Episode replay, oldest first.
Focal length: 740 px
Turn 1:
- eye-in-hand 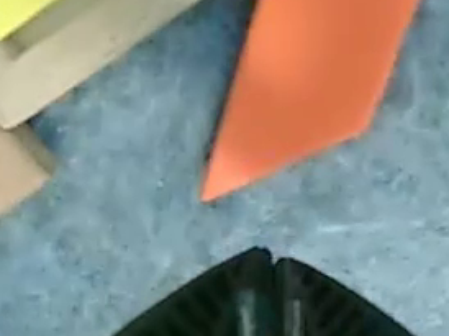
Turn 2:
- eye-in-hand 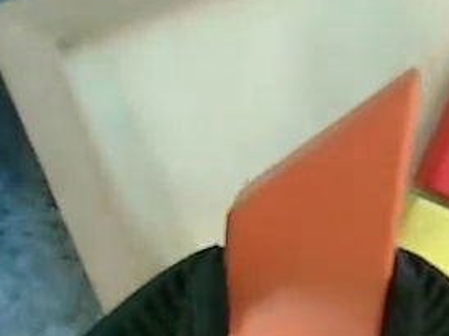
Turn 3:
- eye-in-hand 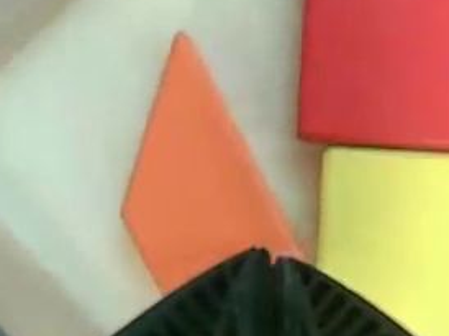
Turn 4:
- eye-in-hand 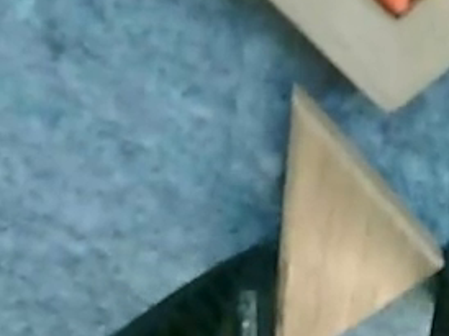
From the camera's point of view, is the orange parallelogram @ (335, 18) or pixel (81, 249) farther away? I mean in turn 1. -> Pixel (81, 249)
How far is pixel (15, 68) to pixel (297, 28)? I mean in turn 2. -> 0.051 m
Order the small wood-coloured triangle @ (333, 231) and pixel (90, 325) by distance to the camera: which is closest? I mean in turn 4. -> The small wood-coloured triangle @ (333, 231)
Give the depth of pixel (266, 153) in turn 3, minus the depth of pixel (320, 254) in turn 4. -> 0.034 m
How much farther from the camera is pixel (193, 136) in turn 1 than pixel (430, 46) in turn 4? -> 0.052 m
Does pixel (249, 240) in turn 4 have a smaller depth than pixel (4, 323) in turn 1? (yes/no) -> Yes
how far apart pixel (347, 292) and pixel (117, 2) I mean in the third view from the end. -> 0.064 m
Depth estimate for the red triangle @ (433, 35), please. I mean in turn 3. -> 0.129 m
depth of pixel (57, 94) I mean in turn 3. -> 0.145 m
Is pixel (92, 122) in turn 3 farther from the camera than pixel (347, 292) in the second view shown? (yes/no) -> Yes
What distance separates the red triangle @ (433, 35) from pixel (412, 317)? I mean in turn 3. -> 0.051 m
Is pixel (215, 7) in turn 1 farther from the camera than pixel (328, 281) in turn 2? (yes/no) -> Yes
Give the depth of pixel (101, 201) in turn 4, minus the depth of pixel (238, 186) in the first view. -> -0.021 m
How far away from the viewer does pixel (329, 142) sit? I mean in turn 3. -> 0.133 m
